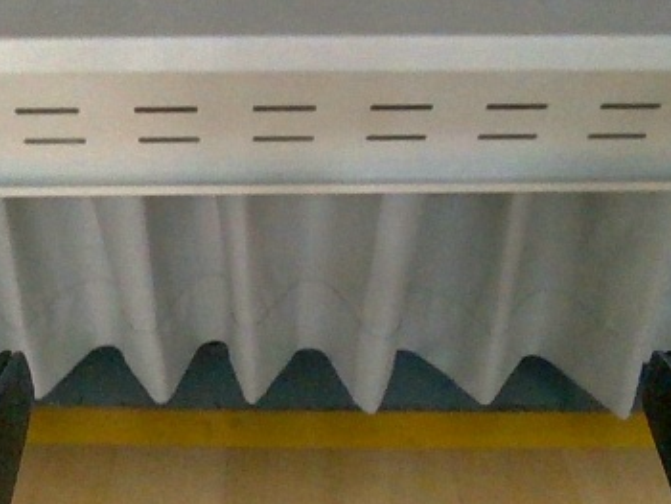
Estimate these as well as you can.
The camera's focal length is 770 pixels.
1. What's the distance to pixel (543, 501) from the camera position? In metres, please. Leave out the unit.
0.800
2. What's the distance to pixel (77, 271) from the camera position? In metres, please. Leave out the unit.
0.760
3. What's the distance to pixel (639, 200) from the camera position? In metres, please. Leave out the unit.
0.743
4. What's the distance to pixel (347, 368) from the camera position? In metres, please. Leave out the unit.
0.821
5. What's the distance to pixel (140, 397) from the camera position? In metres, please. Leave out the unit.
0.875
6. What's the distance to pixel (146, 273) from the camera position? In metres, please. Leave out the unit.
0.724
